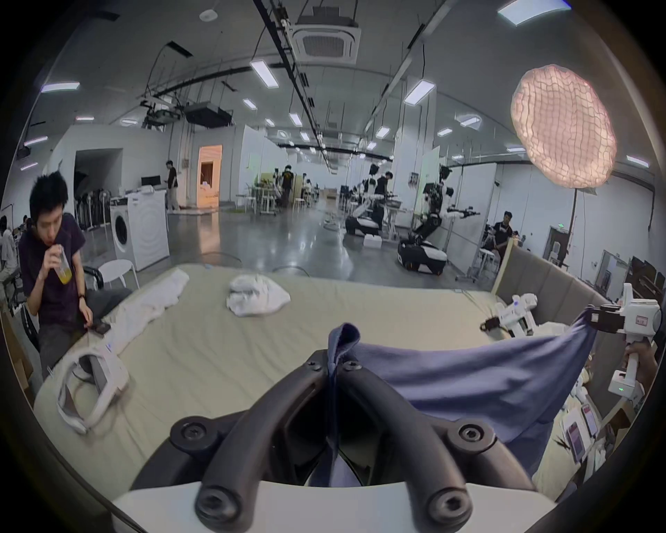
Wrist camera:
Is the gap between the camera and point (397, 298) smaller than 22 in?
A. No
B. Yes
A
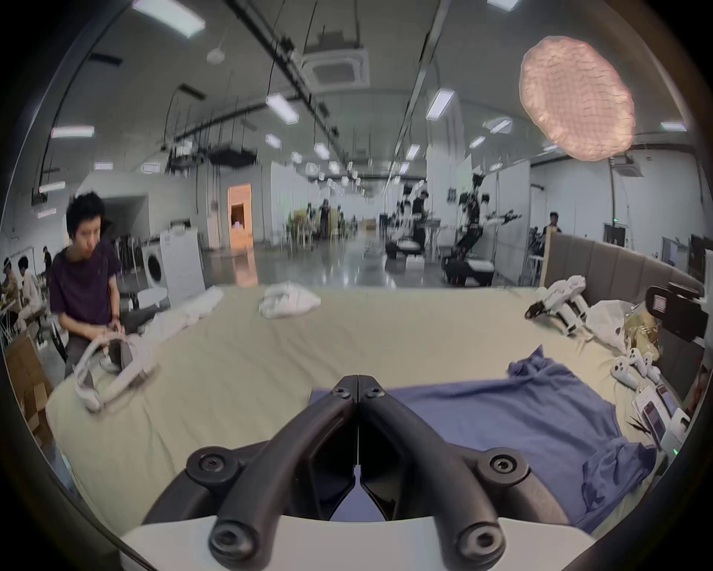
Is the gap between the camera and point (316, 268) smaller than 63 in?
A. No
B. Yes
A
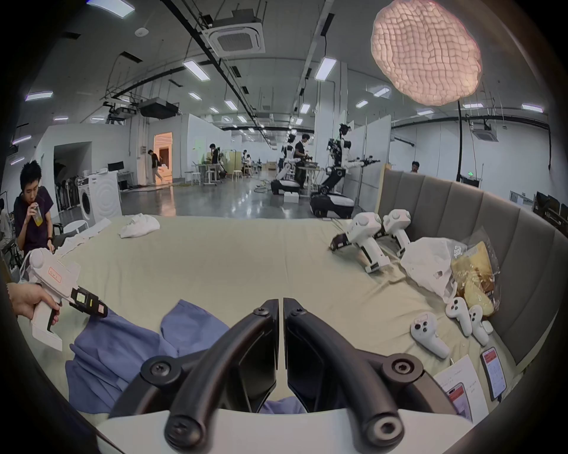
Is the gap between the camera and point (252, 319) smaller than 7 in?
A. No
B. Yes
B
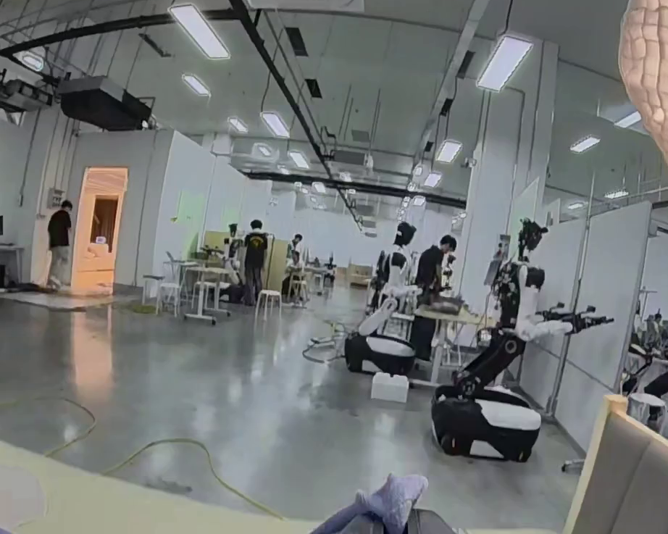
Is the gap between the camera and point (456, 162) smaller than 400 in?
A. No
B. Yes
B
